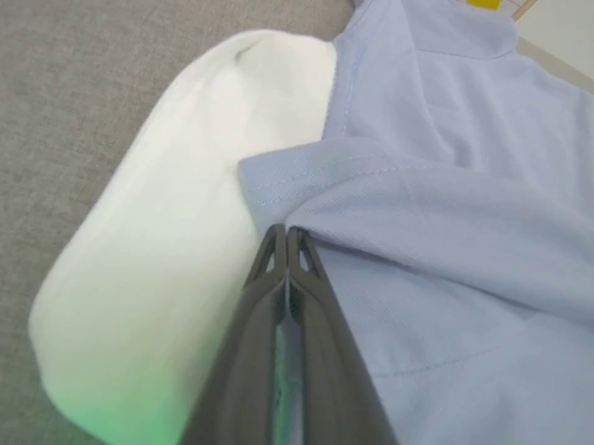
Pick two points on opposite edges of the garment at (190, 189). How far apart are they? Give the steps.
Real size ~ 16.4 cm
Endpoints: (80, 424), (266, 31)
Size in the image = sqrt((266 - 80)**2 + (424 - 31)**2) = 435 px
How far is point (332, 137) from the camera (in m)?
0.126
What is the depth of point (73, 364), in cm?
8.9
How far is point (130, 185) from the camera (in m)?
0.106
